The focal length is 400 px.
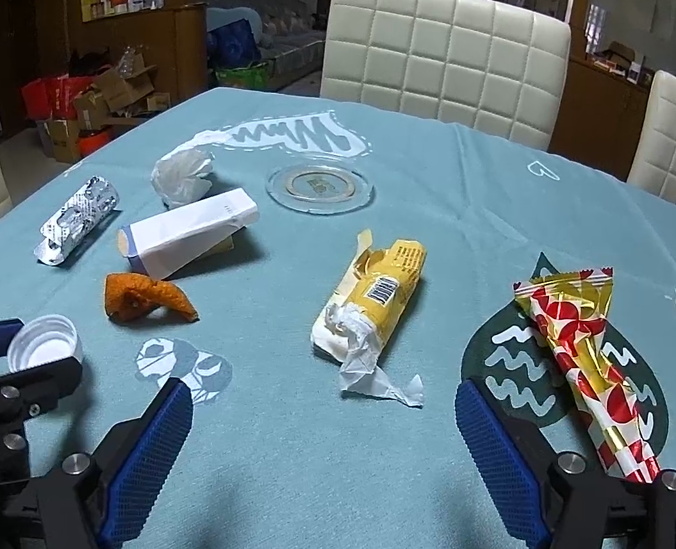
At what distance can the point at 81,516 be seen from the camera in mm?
52

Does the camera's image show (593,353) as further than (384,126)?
No

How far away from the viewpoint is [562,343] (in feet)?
0.661

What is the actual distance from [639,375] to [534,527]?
203 millimetres

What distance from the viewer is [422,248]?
0.226 meters

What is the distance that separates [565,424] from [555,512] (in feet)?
0.428

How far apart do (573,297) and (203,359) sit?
210 millimetres

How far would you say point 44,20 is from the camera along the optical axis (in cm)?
163.4

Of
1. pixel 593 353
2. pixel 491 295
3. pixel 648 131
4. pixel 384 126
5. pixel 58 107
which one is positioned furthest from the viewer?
pixel 58 107

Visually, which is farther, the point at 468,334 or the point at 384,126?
the point at 384,126

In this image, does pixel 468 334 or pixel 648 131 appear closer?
pixel 468 334

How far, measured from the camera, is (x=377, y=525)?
128mm

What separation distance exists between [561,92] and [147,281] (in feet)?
2.064

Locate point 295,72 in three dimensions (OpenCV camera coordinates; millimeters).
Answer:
(-370, -1840, 3249)

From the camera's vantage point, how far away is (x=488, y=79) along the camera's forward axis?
21.12 inches

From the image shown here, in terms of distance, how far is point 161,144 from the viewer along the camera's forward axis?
0.368m

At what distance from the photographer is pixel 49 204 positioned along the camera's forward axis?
27.2cm

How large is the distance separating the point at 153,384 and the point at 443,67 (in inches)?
23.44

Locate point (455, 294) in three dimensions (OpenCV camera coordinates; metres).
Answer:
(0.071, 0.012, 0.232)

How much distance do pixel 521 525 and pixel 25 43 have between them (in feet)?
12.455

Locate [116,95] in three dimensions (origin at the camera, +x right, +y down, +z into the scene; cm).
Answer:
(-122.2, -100.8, 179.1)

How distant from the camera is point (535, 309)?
204mm

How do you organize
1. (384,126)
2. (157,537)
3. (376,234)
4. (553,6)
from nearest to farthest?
(157,537), (376,234), (384,126), (553,6)
